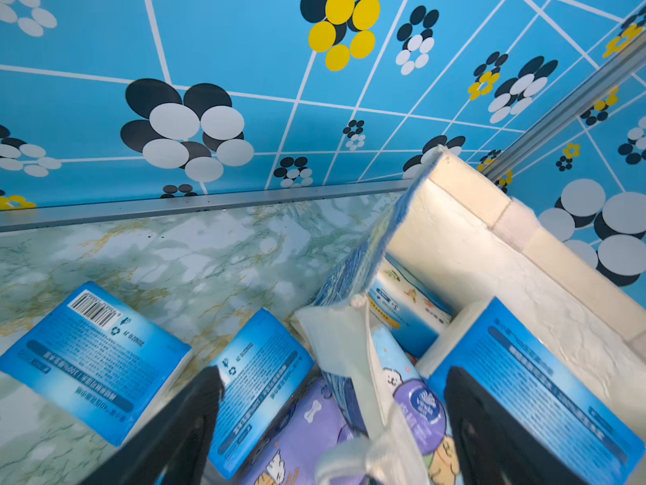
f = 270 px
<question>how far from the cream loop handle seen at (374, 378) are the gripper tips right now
In inches, please. Roughly is fine.</question>
<answer>From the fingertips, the distance to the cream loop handle seen at (374, 378) comes to 3 inches.</answer>
